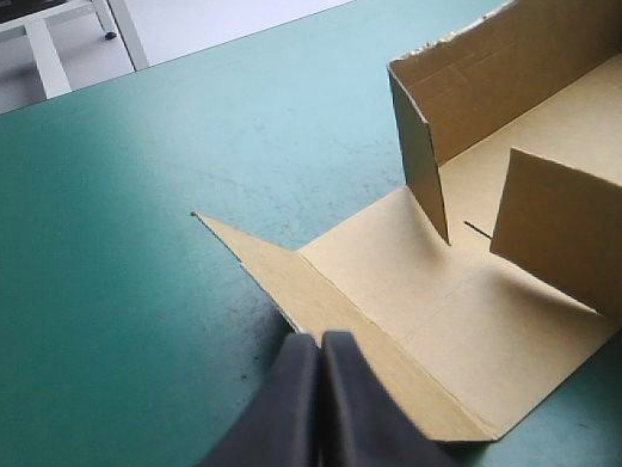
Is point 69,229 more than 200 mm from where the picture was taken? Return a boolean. True
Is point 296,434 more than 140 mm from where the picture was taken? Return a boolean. False
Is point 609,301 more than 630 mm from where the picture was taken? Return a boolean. False
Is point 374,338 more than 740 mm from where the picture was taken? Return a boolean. False
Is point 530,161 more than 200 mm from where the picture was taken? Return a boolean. True
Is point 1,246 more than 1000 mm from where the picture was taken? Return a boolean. False
